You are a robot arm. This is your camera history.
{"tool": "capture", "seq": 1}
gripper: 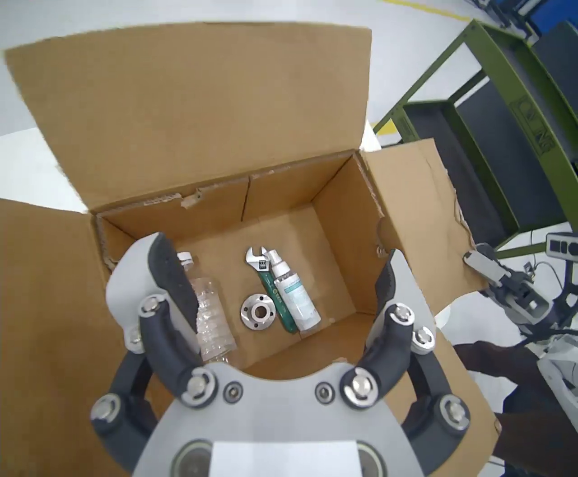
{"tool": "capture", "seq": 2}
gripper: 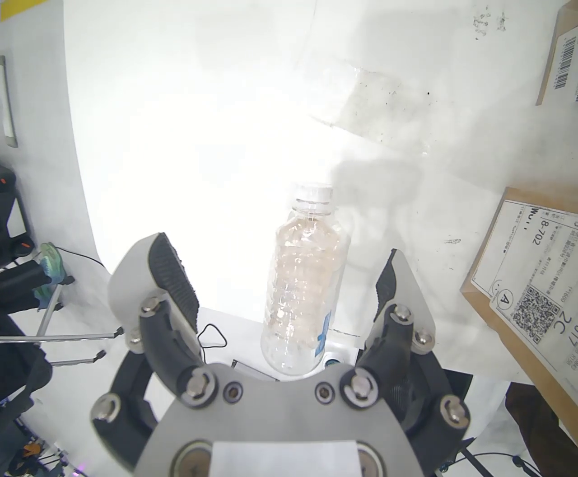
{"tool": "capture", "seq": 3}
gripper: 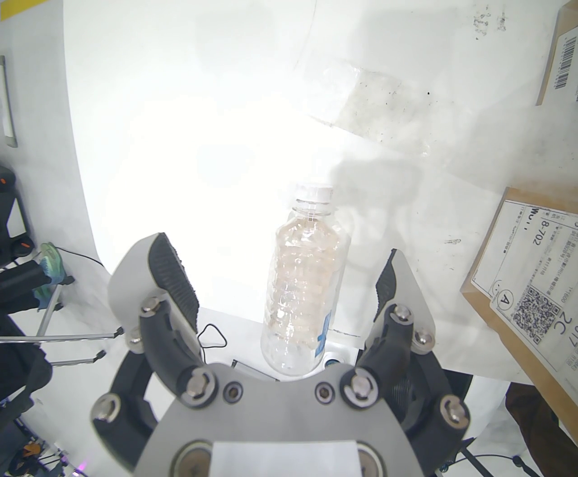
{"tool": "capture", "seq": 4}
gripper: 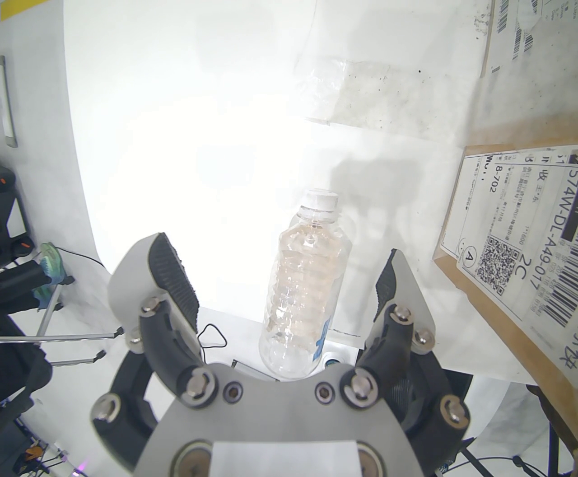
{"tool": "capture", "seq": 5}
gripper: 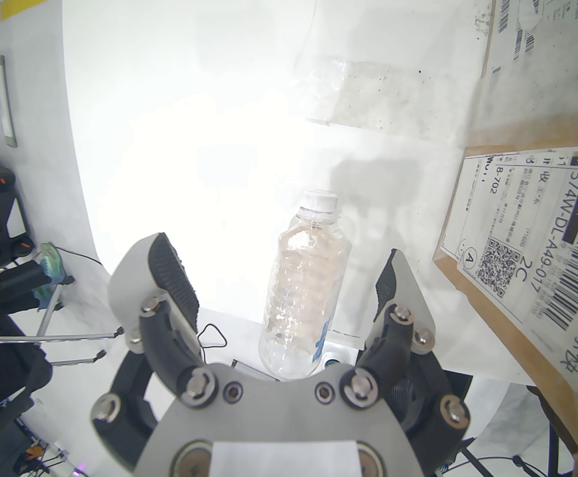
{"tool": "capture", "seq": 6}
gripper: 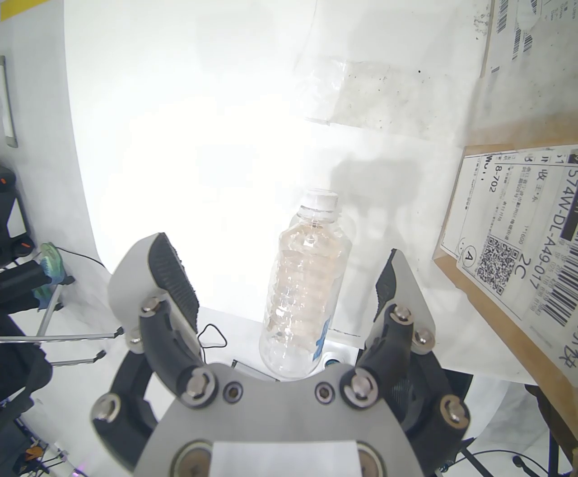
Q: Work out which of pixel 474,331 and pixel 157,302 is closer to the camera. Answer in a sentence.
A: For pixel 474,331 versus pixel 157,302, closer to the camera is pixel 157,302.
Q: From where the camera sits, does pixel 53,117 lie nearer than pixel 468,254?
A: No
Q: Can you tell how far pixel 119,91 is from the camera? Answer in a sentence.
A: The camera is separated from pixel 119,91 by 21.1 cm.
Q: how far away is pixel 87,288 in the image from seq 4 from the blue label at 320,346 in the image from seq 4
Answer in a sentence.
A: Taking depth into account, the blue label at 320,346 in the image from seq 4 and pixel 87,288 in the image from seq 4 are 171.9 cm apart.
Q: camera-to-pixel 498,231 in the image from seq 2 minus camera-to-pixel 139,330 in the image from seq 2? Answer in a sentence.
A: Along the optical axis, pixel 498,231 in the image from seq 2 is offset behind pixel 139,330 in the image from seq 2 by 8.6 cm.
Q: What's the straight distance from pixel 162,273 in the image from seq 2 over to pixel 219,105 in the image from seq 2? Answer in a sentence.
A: The estimated distance from pixel 219,105 in the image from seq 2 to pixel 162,273 in the image from seq 2 is 17.3 cm.
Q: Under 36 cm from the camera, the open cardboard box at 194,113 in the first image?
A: Yes
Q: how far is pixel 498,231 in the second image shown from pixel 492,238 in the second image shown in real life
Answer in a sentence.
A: Between pixel 492,238 in the second image shown and pixel 498,231 in the second image shown, the distance is 0.8 cm.
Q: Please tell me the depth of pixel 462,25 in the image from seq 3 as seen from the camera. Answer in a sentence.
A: Pixel 462,25 in the image from seq 3 sits 13.5 cm from the camera.
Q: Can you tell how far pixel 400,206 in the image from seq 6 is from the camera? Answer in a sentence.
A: Measured from the camera, pixel 400,206 in the image from seq 6 is 18.8 cm away.
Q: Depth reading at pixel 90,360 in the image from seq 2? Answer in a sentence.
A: The depth of pixel 90,360 in the image from seq 2 is 144.9 cm.
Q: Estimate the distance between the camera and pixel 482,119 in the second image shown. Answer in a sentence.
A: The distance between the lens and pixel 482,119 in the second image shown is 15.3 cm.
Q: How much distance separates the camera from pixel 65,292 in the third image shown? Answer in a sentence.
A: By my estimate, pixel 65,292 in the third image shown is 139.8 cm from the camera.
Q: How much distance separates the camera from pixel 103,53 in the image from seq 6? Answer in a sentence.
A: The z-distance from the camera to pixel 103,53 in the image from seq 6 is 20.1 cm.
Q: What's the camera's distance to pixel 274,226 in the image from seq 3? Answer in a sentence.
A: From where the picture was taken, pixel 274,226 in the image from seq 3 is about 22.5 cm away.
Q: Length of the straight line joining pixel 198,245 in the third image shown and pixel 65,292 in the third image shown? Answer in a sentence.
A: Between pixel 198,245 in the third image shown and pixel 65,292 in the third image shown, the distance is 184.1 cm.
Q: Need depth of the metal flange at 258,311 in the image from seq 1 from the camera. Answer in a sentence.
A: From where the picture was taken, the metal flange at 258,311 in the image from seq 1 is about 33.8 cm away.
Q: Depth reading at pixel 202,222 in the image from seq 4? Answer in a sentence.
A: The distance between the lens and pixel 202,222 in the image from seq 4 is 24.3 cm.
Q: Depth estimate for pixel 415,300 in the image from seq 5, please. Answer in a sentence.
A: The z-distance from the camera to pixel 415,300 in the image from seq 5 is 9.7 cm.
